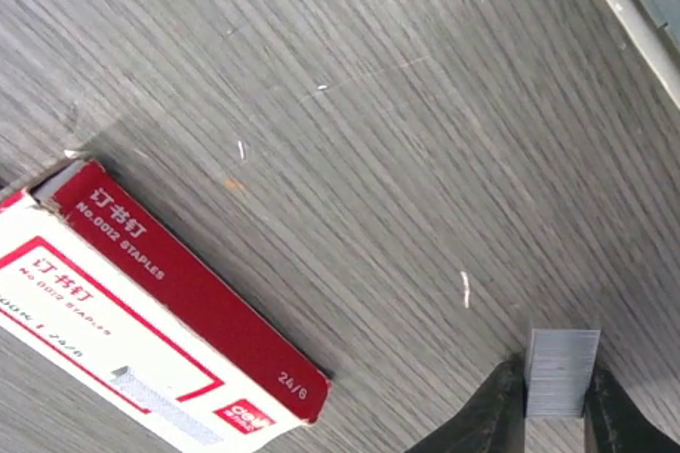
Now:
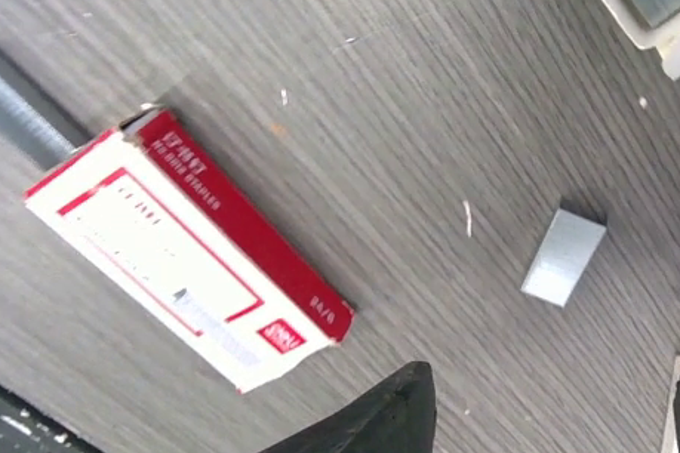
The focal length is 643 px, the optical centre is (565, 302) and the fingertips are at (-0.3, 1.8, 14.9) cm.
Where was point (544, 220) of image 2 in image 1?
[556, 295]
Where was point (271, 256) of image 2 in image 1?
[228, 329]
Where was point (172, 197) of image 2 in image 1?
[102, 270]
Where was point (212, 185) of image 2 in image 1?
[154, 251]
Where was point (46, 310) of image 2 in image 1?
out of view
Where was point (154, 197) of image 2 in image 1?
[80, 271]
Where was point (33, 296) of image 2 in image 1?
out of view
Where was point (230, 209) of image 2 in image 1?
[176, 276]
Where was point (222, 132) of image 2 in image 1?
[166, 186]
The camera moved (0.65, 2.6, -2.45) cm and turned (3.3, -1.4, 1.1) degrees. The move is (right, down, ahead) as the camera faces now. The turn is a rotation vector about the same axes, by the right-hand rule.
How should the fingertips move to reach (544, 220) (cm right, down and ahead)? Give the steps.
Same point in image 1: (556, 295)
Lens distortion: small
With the camera's turn undone = (556, 295) rotated by (-3.3, 1.4, -1.1) degrees = (572, 332)
Shift in y = 332 - 220 = 112 px
Pixels from centre = 332 - 302 = 30 px
Depth = (focal length * move down - pixels from centre * move ahead) / shift = (643 * 2.6 - 30 * (-2.45)) / 112 = (1671.8 - (-73.5)) / 112 = 1745.3 / 112 = 15.6 cm
Right of the camera = (x - centre x) * depth / focal length = (544 - 565) * 15.6 / 643 = -0.5 cm
Down from the camera = (y - centre y) * depth / focal length = (220 - 302) * 15.6 / 643 = -2.0 cm
From the fingertips = (right, down, depth) - fingertips = (-0.5, -2.0, 15.6) - (-0.3, 1.8, 14.9) = (-0.2, -3.8, 0.7) cm
If I closed now, would that point be between the fingertips? no
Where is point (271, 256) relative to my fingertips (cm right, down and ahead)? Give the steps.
Same point in image 1: (228, 329)
Lens distortion: small
With the camera's turn undone = (228, 329) rotated by (-3.3, 1.4, -1.1) degrees = (247, 372)
Shift in y = 372 - 256 = 116 px
Pixels from centre = 372 - 302 = 70 px
Depth = (focal length * move down - pixels from centre * move ahead) / shift = (643 * 2.6 - 70 * (-2.45)) / 116 = (1671.8 - (-171.5)) / 116 = 1843.3 / 116 = 15.9 cm
Right of the camera = (x - centre x) * depth / focal length = (271 - 565) * 15.9 / 643 = -7.3 cm
Down from the camera = (y - centre y) * depth / focal length = (256 - 302) * 15.9 / 643 = -1.1 cm
From the fingertips = (right, down, depth) - fingertips = (-7.3, -1.1, 15.9) - (-0.3, 1.8, 14.9) = (-7.0, -2.9, 1.0) cm
If I closed now, would that point be between the fingertips? no
